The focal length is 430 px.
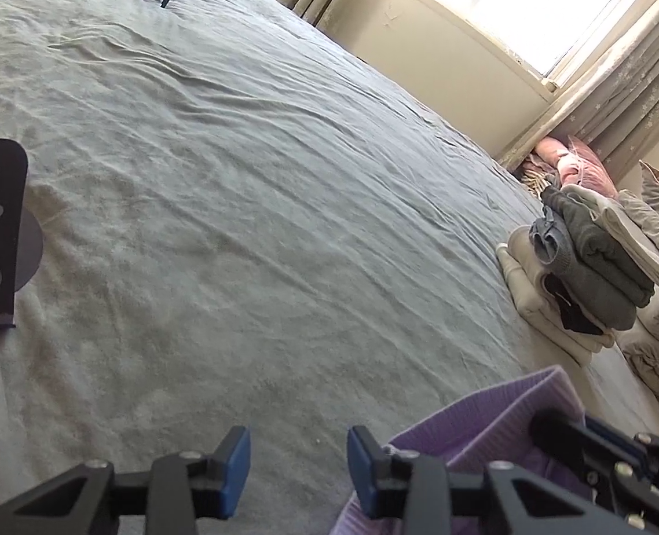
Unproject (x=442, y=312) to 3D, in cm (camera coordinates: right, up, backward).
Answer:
(10.6, -4.0, -39.5)

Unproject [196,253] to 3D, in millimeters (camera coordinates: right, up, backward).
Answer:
(-80, 10, -255)

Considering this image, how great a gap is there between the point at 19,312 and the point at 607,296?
0.630 meters

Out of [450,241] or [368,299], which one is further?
[450,241]

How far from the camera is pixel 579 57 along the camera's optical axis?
2.057m

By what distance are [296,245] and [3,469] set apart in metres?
0.246

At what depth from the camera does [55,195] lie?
0.716ft

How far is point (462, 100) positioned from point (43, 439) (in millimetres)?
2591

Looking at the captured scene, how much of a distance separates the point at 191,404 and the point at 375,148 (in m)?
0.543

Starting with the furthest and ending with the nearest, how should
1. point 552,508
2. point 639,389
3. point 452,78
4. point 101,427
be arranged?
point 452,78, point 639,389, point 101,427, point 552,508

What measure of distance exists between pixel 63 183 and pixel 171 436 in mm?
175

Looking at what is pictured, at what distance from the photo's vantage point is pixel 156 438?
0.520ft

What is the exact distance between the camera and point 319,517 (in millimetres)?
175

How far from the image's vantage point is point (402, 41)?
7.345 feet

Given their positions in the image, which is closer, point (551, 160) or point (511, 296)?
point (511, 296)

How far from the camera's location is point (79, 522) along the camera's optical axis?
55 mm

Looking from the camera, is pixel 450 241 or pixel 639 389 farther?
pixel 639 389

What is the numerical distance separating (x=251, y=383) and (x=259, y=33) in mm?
916

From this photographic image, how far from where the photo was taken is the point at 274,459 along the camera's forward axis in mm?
185

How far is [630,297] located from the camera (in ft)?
1.684

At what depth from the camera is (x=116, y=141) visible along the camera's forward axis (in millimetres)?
294

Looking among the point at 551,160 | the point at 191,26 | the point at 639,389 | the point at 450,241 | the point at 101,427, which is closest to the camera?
the point at 101,427

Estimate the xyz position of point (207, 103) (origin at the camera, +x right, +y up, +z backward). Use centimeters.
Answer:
(-12.8, 18.3, -43.7)
